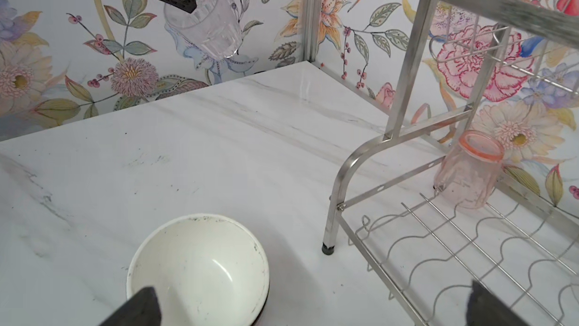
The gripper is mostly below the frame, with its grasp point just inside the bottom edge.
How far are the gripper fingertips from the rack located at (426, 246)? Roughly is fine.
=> about 0.39 m
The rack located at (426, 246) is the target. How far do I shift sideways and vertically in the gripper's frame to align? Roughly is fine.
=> right by 0.17 m, down by 0.25 m
